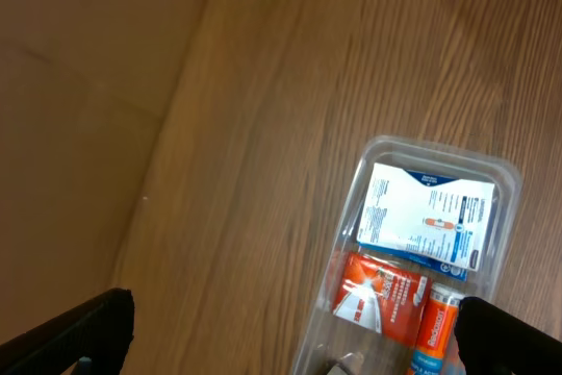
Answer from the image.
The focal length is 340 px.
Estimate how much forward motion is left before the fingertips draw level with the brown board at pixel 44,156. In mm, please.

286 mm more.

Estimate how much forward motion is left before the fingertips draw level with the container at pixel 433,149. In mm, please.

299 mm more.

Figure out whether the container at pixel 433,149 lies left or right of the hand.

The answer is right.

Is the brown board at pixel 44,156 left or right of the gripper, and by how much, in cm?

Something like 28.5 cm left.

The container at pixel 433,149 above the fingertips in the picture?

Yes.

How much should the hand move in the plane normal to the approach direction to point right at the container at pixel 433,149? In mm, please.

It's 160 mm right and 58 mm down.

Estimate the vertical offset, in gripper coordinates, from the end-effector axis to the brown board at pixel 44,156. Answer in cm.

It's 6.2 cm down in the gripper's frame.

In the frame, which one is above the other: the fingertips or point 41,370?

The fingertips appear above point 41,370 in the frame.

